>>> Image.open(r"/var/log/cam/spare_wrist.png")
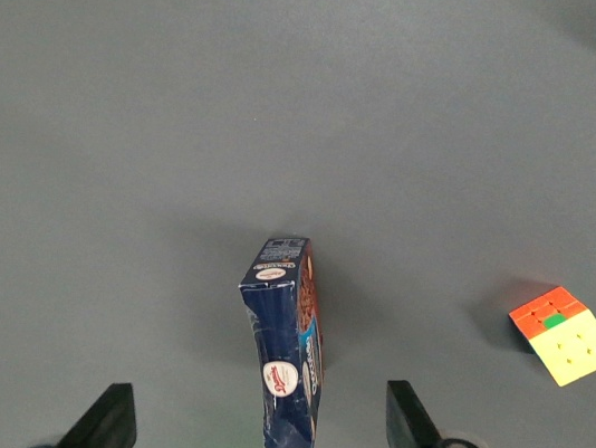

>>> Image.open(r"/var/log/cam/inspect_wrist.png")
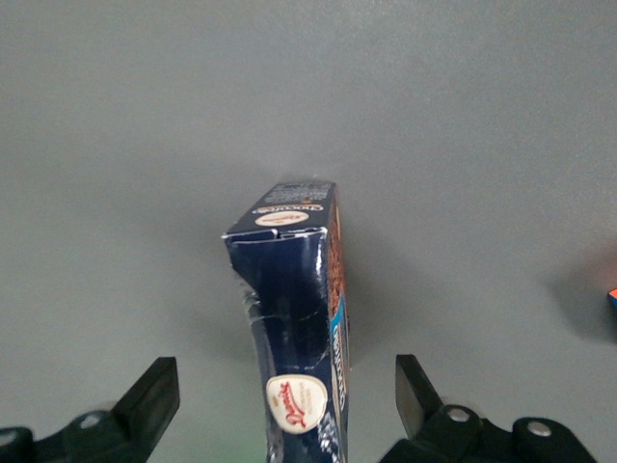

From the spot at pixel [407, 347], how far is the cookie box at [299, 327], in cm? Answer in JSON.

{"answer_cm": 18.9}

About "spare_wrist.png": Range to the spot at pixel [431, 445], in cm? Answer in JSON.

{"answer_cm": 10.8}

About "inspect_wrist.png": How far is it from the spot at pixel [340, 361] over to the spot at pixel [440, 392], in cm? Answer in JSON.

{"answer_cm": 16.9}

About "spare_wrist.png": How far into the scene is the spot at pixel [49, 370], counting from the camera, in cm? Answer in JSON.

{"answer_cm": 48.6}

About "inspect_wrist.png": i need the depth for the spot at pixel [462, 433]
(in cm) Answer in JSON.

{"answer_cm": 9.5}

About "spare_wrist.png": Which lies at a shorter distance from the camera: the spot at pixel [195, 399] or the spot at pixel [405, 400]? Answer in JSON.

{"answer": "spot at pixel [405, 400]"}

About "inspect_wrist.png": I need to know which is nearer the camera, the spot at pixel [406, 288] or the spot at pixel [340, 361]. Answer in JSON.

{"answer": "spot at pixel [340, 361]"}

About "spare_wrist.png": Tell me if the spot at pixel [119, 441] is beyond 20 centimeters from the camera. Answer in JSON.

{"answer": false}

